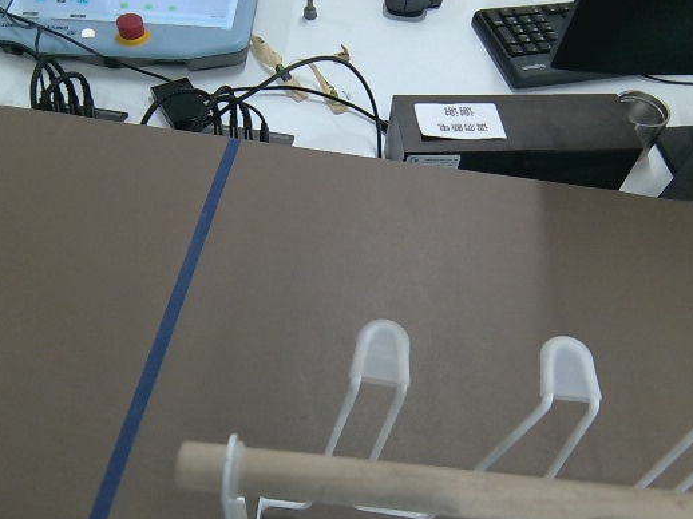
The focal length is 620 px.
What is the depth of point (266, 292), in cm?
41.9
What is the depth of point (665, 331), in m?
0.42
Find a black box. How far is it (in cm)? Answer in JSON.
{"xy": [563, 138], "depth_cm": 57.2}
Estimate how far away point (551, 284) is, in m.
0.43
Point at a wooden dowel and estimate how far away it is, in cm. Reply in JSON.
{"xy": [272, 472], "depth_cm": 17.4}
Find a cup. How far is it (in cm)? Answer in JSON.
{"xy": [646, 111], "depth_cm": 62.7}
